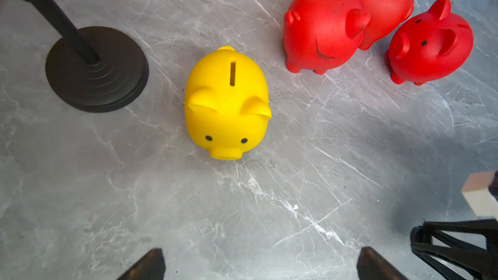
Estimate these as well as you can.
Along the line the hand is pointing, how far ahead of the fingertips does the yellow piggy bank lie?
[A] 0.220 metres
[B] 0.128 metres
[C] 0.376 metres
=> B
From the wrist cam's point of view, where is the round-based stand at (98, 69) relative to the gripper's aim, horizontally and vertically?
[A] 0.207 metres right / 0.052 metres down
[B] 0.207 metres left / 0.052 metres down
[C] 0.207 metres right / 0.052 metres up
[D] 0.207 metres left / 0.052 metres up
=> D
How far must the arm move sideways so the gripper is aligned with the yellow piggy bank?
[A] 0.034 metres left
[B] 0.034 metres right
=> A
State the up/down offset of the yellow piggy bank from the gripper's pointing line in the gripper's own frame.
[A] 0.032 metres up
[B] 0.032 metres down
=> A
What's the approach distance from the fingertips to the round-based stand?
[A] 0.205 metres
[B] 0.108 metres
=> A
